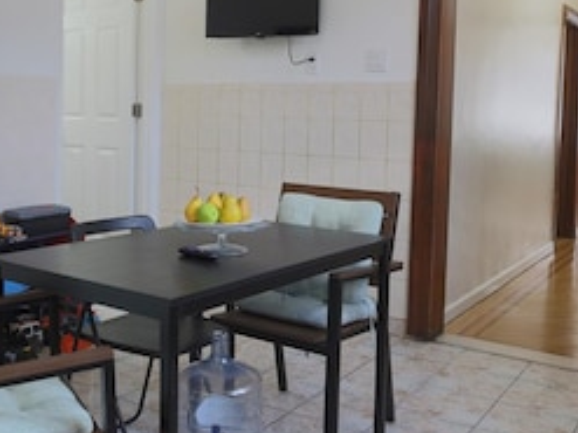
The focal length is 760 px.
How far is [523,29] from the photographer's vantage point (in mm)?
5548

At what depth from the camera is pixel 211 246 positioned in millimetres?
2338

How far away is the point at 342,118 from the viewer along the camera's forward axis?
4178 mm

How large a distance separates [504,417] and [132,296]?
6.21ft

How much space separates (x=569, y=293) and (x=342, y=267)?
3.32 metres

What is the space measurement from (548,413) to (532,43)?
3.41 metres

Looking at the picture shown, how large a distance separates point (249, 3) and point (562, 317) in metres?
2.60

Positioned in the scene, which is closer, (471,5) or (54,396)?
(54,396)

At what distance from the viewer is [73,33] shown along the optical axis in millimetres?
4970

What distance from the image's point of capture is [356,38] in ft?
13.5

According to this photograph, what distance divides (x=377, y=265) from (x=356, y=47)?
1801 millimetres

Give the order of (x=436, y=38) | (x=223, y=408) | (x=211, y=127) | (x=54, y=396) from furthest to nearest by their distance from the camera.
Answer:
(x=211, y=127) → (x=436, y=38) → (x=223, y=408) → (x=54, y=396)

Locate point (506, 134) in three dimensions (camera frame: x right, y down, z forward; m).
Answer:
(1.47, -0.58, 5.36)

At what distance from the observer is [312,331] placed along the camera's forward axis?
105 inches

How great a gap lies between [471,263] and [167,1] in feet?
8.21

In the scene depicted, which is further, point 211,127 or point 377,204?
point 211,127

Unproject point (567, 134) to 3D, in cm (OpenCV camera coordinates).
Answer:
(256, -79, 737)

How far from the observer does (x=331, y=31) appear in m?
4.16

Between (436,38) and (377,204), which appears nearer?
(377,204)

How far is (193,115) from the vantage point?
15.4ft

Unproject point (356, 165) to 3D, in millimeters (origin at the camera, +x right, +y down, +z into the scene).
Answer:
(354, -291, 4165)

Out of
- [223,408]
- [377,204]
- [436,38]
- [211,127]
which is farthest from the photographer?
[211,127]

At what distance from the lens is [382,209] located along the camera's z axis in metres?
2.94
